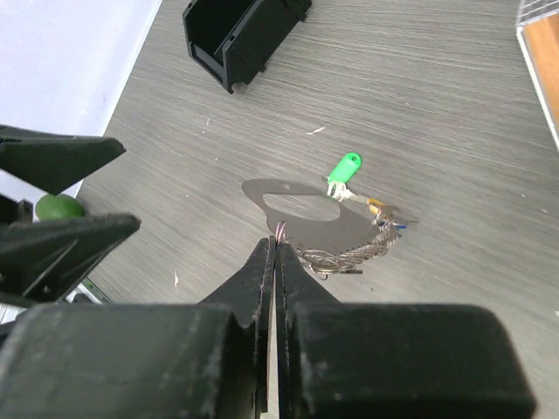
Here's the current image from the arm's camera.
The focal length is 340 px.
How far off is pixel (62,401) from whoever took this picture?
29 millimetres.
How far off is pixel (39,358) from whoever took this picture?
31 millimetres.
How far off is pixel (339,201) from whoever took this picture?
406 millimetres.
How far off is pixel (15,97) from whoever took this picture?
571 millimetres.
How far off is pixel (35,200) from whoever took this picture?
660 millimetres.
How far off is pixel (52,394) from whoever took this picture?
29 millimetres.
